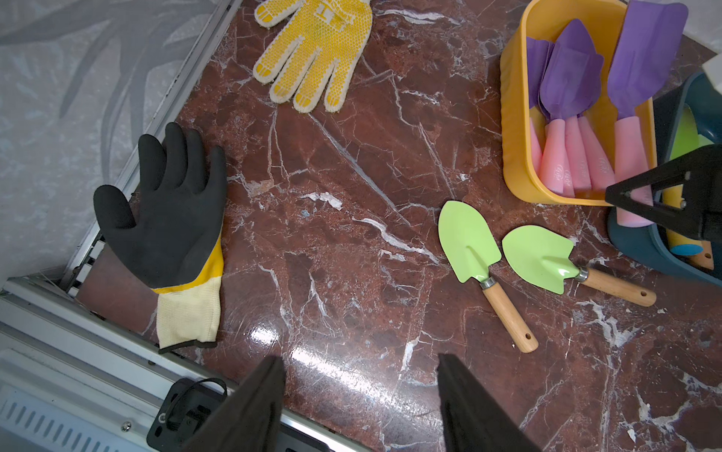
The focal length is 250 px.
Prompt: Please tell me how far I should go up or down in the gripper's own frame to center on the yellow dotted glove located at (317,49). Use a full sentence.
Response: The up/down move of the end effector in its own frame that lines it up with the yellow dotted glove located at (317,49) is 5.2 in up.

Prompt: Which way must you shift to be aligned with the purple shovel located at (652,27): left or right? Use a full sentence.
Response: To reach the purple shovel located at (652,27), the hand has to go right.

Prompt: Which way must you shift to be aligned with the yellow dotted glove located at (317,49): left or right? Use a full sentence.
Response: To reach the yellow dotted glove located at (317,49), the hand has to go left.

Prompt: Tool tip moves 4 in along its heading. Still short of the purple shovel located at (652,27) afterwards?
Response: yes

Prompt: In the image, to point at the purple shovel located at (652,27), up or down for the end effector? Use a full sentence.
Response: In my own camera frame, to point at the purple shovel located at (652,27) I have to go up.

